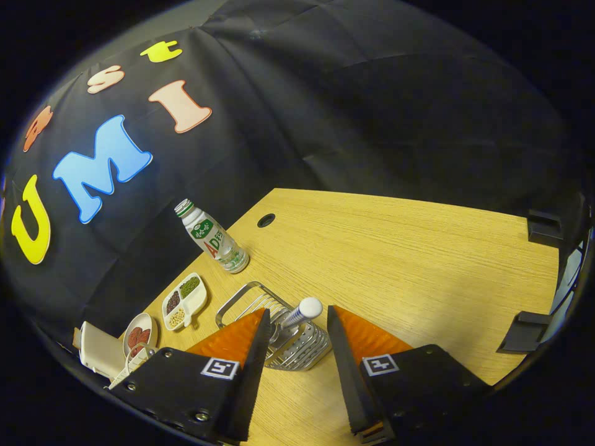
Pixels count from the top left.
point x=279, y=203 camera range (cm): 55.2
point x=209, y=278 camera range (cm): 41.8
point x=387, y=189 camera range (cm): 71.4
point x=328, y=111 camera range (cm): 63.7
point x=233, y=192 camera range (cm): 75.0
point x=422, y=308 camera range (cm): 16.8
